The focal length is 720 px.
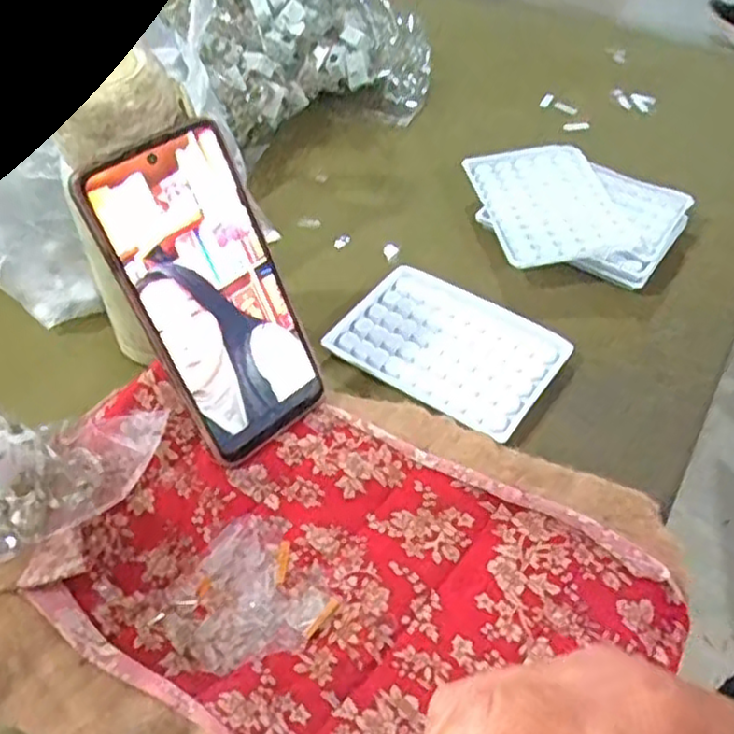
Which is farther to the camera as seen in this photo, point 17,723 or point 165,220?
point 165,220

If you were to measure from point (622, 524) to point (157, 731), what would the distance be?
0.772 feet

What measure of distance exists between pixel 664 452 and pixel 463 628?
171 mm

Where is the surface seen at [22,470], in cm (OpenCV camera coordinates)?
(-17.1, 5.1, 35.8)

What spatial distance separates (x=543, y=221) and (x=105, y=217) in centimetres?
31.9

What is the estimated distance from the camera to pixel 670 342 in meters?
0.47

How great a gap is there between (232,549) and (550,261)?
293mm

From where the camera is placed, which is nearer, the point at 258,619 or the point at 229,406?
the point at 258,619

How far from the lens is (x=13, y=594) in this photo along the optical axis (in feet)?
1.07

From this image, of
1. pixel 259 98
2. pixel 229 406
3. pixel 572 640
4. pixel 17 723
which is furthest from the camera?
pixel 259 98

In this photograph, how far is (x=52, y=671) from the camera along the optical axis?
12.05 inches

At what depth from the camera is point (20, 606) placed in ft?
1.06

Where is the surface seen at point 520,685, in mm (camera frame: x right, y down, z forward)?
(44, 92, 206)

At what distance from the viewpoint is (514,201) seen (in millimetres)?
543

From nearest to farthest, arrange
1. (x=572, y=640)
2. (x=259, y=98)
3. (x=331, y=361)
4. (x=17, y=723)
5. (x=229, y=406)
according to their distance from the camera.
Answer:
(x=17, y=723)
(x=572, y=640)
(x=229, y=406)
(x=331, y=361)
(x=259, y=98)

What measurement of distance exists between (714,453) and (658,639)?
3.739ft

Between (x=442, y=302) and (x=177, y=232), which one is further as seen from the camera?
(x=442, y=302)

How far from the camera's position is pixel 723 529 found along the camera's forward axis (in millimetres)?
1256

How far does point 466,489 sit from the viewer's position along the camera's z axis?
374 millimetres

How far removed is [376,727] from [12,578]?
18.0cm

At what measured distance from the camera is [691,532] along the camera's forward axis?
126.0cm

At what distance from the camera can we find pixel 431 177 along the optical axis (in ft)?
1.96

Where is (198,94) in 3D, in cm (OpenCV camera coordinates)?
(-12.1, -19.5, 51.4)
